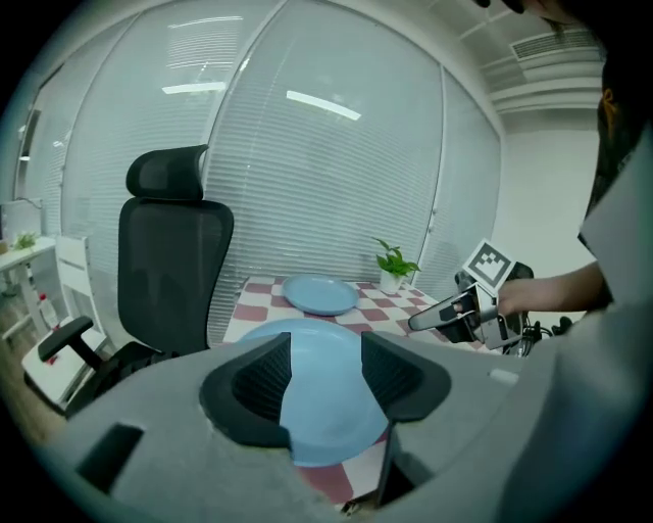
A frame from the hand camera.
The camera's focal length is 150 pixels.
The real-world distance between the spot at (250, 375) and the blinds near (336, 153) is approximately 27 in.
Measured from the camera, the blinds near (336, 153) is 22 in away.
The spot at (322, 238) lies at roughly 25 in from the camera.
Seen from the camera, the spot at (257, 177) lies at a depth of 20 in.
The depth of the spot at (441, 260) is 36 in.
